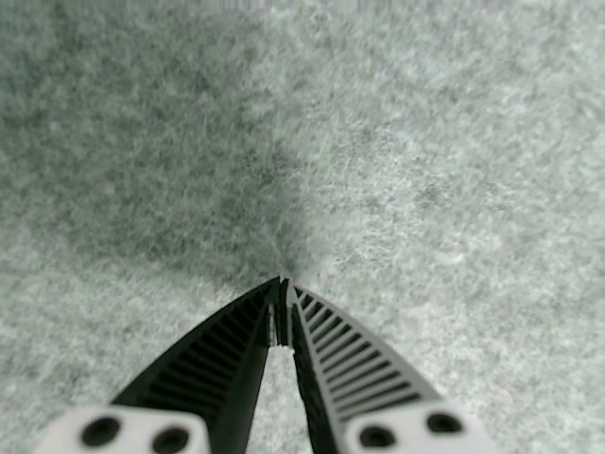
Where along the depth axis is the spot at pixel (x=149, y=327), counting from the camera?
Roughly 12.8 cm.
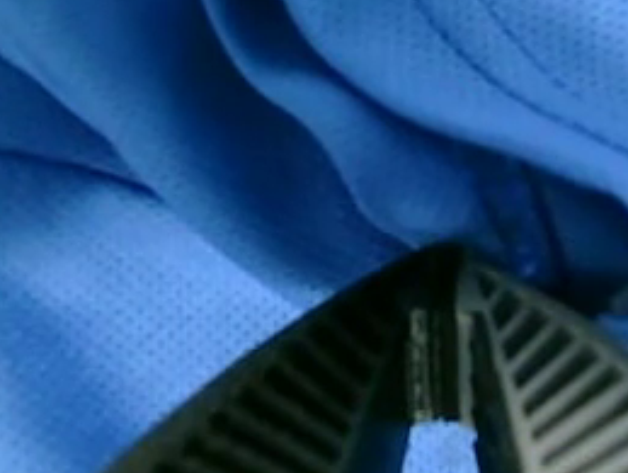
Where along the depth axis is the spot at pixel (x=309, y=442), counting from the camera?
Roughly 10.1 cm.
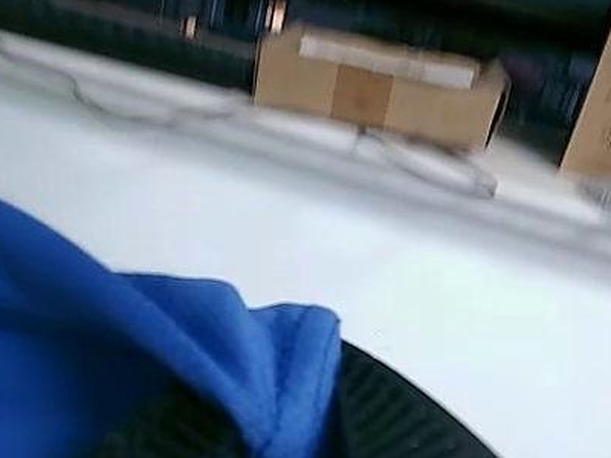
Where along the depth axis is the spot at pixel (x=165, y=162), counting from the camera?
Roughly 62.5 cm.
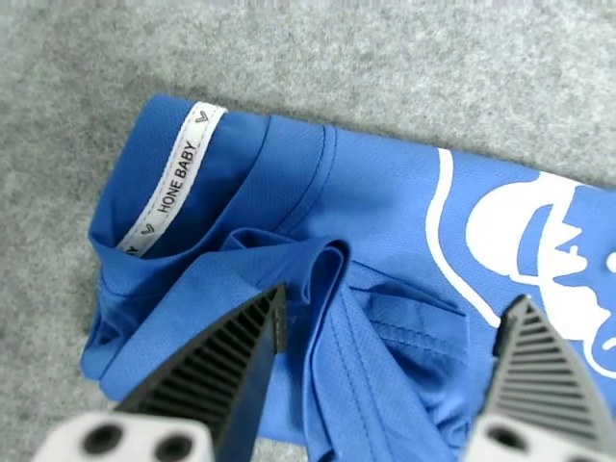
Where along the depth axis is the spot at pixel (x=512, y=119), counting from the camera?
Roughly 17.8 cm.
